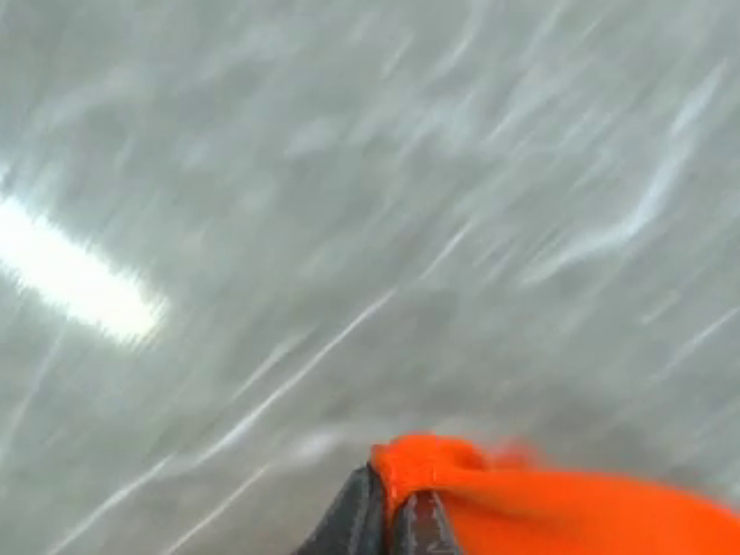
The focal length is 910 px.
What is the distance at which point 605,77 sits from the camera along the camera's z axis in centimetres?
46.3

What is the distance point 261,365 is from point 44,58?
0.492 feet

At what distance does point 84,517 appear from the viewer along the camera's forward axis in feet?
1.167

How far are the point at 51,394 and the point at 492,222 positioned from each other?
0.209m

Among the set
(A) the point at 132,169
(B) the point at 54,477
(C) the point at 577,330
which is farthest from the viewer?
(C) the point at 577,330

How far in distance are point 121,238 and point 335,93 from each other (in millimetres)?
115

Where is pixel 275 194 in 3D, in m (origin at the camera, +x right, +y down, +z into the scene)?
(-0.040, -0.035, 0.401)

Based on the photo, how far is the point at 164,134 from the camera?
391 mm

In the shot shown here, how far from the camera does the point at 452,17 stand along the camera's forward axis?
0.442m

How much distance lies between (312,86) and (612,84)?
15.6 centimetres

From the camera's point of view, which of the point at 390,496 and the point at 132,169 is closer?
the point at 390,496

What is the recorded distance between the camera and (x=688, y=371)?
1.479 feet

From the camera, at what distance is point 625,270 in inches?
17.68

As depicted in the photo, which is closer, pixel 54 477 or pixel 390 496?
pixel 390 496

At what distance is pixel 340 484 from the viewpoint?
0.388 meters

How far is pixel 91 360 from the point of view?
36.7cm

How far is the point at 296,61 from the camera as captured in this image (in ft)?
1.359

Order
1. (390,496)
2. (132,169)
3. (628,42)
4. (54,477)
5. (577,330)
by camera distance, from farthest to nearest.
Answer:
(628,42), (577,330), (132,169), (54,477), (390,496)

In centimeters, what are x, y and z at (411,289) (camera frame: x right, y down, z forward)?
(1.9, 0.6, 41.3)

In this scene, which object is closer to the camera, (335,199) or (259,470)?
(259,470)

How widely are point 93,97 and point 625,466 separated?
0.293 meters

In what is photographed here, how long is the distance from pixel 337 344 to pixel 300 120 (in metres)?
0.100

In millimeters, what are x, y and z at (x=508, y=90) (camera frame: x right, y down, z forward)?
(67, -89, 445)
